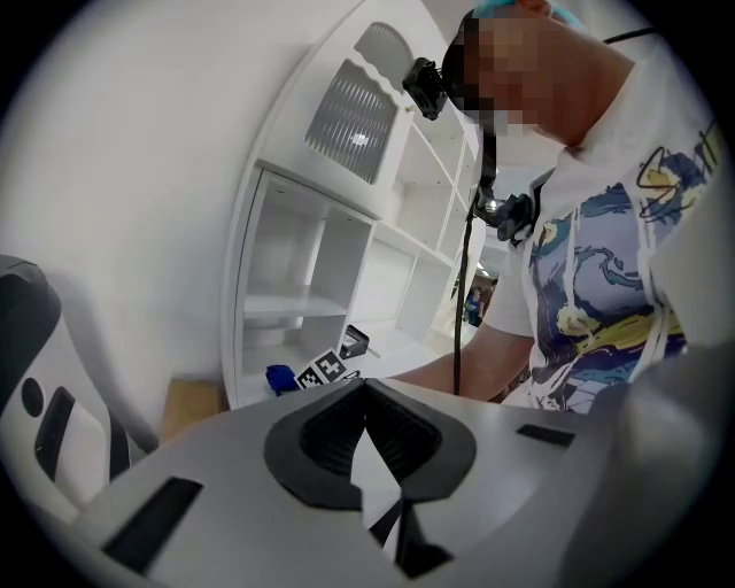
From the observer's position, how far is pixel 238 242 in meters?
0.232

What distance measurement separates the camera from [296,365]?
20.97 inches

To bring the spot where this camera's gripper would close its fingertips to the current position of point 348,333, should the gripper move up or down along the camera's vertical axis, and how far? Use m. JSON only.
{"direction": "down", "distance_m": 0.112}

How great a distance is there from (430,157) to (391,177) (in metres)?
0.289

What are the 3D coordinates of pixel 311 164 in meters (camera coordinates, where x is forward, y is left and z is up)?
(0.245, 0.089, 0.219)

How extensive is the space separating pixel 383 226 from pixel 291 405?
467 millimetres

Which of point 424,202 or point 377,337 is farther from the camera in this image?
point 377,337

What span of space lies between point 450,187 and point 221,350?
1070 millimetres

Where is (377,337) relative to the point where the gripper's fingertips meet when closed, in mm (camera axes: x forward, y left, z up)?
(813, -60, -176)

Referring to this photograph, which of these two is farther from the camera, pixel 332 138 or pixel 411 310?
pixel 411 310

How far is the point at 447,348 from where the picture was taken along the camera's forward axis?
1.441m

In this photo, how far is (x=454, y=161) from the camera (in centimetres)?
62.1

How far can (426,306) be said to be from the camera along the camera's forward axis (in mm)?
1033

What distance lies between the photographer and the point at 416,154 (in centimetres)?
50.1

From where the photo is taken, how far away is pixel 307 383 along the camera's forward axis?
12.47 inches

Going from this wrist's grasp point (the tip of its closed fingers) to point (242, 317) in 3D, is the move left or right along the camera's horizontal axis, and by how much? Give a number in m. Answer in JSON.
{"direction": "left", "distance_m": 0.224}

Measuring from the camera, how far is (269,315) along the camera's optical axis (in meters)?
0.318

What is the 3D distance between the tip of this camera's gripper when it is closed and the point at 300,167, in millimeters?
310

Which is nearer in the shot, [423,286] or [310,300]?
[310,300]

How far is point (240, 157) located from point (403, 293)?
1.036 meters

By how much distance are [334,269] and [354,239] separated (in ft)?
0.359

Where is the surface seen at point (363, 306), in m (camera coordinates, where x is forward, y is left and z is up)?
(0.877, 0.007, -0.057)

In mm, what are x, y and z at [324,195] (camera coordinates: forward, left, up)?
(298, 76, 187)

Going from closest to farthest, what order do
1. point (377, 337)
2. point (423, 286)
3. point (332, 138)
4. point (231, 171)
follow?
point (332, 138) < point (231, 171) < point (377, 337) < point (423, 286)

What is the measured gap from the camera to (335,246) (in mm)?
502

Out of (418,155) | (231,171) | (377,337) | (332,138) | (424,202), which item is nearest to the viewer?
(332,138)

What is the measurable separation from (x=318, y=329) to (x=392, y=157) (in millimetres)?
535
